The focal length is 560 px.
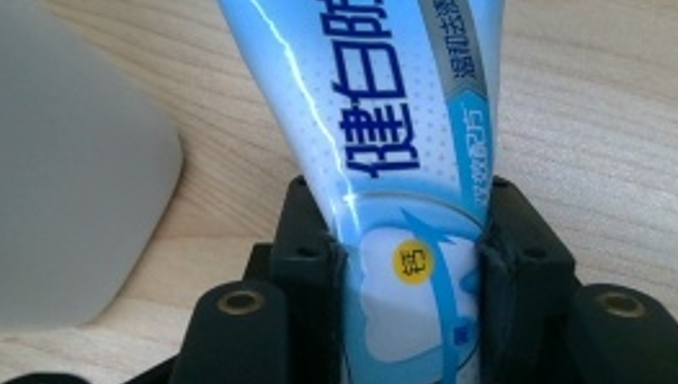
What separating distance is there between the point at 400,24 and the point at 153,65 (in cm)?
11.3

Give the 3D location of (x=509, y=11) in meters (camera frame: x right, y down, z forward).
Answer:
(0.048, -0.051, 0.157)

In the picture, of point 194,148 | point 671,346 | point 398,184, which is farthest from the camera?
point 194,148

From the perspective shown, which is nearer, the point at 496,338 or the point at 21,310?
the point at 496,338

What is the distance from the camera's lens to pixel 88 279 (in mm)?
141

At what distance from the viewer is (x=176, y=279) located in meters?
0.158

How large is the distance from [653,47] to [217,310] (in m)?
0.136

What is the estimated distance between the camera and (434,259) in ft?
0.271

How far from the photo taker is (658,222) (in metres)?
0.137

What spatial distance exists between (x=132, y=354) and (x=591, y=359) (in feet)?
0.420

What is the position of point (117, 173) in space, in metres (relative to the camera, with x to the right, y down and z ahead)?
(-0.052, -0.004, 0.133)

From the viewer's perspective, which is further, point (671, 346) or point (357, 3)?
point (357, 3)

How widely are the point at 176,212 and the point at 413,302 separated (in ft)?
0.325

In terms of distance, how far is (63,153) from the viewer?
0.374 feet

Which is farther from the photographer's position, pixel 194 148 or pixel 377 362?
pixel 194 148

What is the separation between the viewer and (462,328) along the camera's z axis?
83mm

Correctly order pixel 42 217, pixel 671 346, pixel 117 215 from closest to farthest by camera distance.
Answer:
pixel 671 346
pixel 42 217
pixel 117 215

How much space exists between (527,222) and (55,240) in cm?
9.9

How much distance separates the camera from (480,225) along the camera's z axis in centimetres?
8.5

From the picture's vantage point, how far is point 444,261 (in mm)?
83

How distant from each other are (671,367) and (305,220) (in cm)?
5.2

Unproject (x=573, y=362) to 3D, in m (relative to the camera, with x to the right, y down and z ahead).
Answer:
(0.028, 0.021, 0.067)

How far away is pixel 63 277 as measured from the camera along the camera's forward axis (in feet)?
0.433
